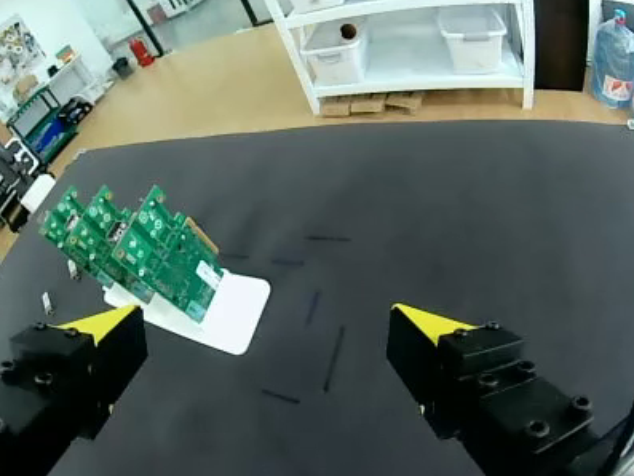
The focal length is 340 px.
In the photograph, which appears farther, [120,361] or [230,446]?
[230,446]

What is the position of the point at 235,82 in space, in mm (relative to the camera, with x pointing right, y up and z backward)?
(-614, 1192, -2338)

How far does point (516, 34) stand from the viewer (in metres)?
1.22

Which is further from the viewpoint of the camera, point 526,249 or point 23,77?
point 23,77

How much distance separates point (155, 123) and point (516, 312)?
2.79 m

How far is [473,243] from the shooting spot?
286 mm

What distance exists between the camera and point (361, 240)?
1.074 ft

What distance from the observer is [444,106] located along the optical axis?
4.802 feet

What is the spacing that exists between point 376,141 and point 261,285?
221 mm

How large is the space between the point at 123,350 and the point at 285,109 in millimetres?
1972

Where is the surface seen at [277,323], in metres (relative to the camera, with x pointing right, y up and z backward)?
(-0.035, -0.079, -0.302)

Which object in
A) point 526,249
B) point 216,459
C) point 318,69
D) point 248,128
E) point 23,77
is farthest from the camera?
point 23,77

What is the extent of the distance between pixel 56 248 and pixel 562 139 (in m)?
0.80

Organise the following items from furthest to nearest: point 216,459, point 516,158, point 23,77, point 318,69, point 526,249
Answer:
point 23,77 → point 318,69 → point 516,158 → point 526,249 → point 216,459

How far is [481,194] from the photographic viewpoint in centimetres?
31.2

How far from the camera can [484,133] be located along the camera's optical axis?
352 mm

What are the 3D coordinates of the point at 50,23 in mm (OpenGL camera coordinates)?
(-3585, 2822, -2773)

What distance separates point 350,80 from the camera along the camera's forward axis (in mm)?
1512

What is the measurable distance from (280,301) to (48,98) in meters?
4.45

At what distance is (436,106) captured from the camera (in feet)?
4.86

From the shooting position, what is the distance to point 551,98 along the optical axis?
50.48 inches

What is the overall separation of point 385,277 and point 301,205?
13.4 cm

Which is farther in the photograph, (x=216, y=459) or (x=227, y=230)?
(x=227, y=230)
